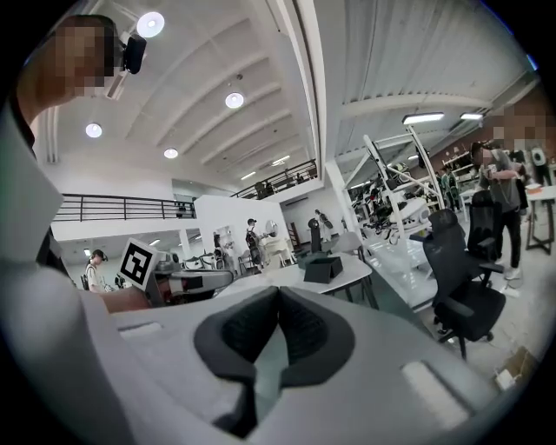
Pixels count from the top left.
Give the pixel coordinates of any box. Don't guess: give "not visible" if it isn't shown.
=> x=323, y=268
